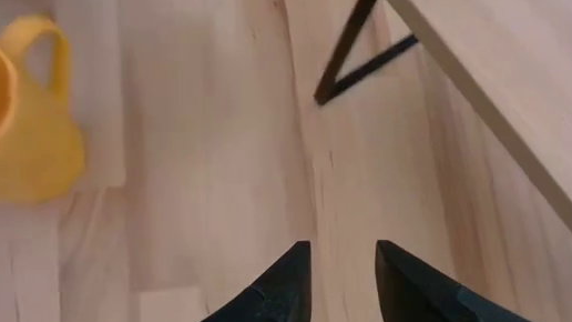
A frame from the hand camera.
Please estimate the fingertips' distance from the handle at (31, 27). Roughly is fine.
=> 9 inches
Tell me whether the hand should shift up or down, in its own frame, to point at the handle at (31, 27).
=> up
